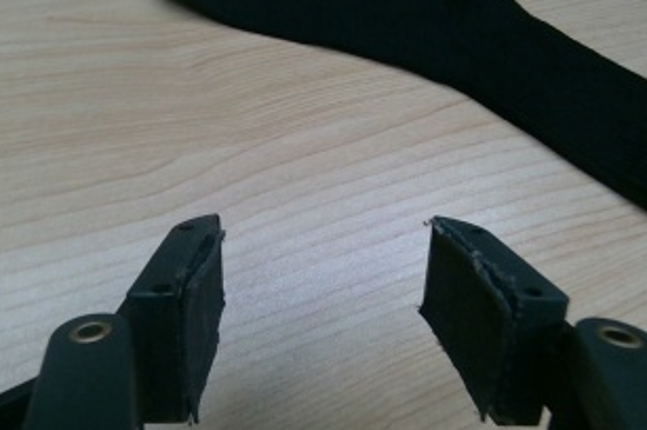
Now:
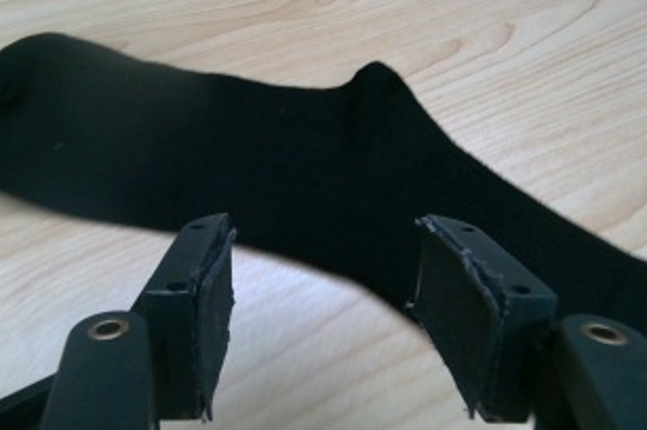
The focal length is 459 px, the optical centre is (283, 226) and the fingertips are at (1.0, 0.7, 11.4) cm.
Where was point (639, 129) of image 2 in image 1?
out of view
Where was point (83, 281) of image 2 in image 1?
[246, 65]
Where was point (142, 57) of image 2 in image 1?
out of view
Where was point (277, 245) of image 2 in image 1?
[395, 62]
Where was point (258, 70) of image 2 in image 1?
out of view
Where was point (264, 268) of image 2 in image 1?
[388, 74]
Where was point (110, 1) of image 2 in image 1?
out of view
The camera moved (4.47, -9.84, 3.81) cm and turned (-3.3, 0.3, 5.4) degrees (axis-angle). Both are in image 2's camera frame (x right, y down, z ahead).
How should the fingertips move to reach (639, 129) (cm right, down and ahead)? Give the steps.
In image 1: out of view, so can't triangulate
Depth by eye ≈ 20.4 cm
Right of the camera ≈ 16.0 cm
Down from the camera ≈ -4.3 cm
From the fingertips = (right, down, depth) - fingertips = (16.0, -4.3, 20.4) - (1.0, 0.7, 11.4) = (15.0, -5.0, 9.0) cm
Is that point where the fingertips would close? no
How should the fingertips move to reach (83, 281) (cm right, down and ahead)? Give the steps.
In image 1: (246, 65)
Lens distortion: small
Corrected for the turn = (246, 65) rotated by (3.3, -0.3, -5.4) degrees = (226, 39)
Disparity in y = 39 - 281 = -242 px
Pixels from centre = 39 - 226 = -187 px
Depth = (focal length * move down - pixels from centre * move ahead) / disparity = (459 * (-9.84) - (-187) * 3.81) / (-242) = (-4516.56 - (-712.47)) / (-242) = -3804.09 / (-242) = 15.7 cm
Right of the camera = (x - centre x) * depth / focal length = (83 - 283) * 15.7 / 459 = -6.8 cm
Down from the camera = (y - centre y) * depth / focal length = (281 - 226) * 15.7 / 459 = 1.9 cm
From the fingertips = (right, down, depth) - fingertips = (-6.8, 1.9, 15.7) - (1.0, 0.7, 11.4) = (-7.8, 1.2, 4.3) cm
Is that point where the fingertips would close? no
